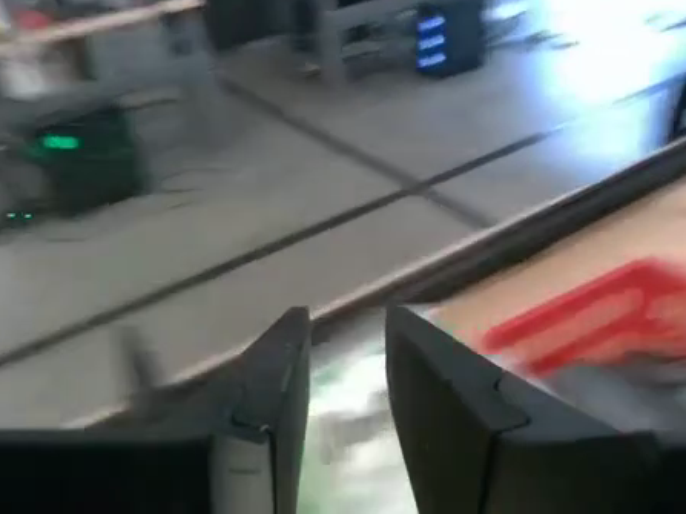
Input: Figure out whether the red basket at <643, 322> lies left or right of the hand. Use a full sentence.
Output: With respect to the fingers, the red basket at <643, 322> is located on the right.
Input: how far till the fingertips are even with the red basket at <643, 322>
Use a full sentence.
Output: Looking down the gripper's axis, the fingertips are behind the red basket at <643, 322> by 5.1 in.
